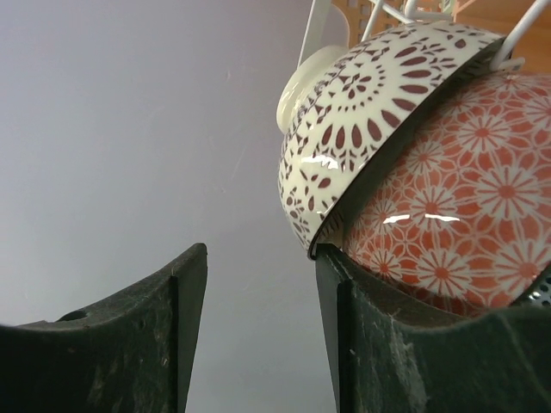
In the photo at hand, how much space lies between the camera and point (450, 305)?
8.9 cm

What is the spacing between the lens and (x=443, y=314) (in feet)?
0.233

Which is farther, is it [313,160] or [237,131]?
[237,131]

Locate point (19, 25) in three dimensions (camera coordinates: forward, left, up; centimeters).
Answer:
(41.8, 32.1, 22.8)

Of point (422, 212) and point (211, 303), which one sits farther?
point (211, 303)

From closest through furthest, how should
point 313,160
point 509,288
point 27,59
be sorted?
point 509,288
point 313,160
point 27,59

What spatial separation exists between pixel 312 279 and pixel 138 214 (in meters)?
0.261

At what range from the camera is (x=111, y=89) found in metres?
0.440

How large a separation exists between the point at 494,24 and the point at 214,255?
39.4 centimetres

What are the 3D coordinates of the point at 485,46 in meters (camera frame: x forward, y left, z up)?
(0.095, -0.059, 0.046)

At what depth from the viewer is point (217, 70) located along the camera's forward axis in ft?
1.500

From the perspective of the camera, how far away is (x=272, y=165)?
1.569ft

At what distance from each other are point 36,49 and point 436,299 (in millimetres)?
530

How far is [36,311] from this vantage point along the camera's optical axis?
17.58 inches

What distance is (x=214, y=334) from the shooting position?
485 mm

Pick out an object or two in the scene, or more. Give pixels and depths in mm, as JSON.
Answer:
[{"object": "red flower-patterned bowl", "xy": [465, 216], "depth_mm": 85}]

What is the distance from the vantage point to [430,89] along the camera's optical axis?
0.090 m

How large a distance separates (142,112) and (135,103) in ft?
0.046
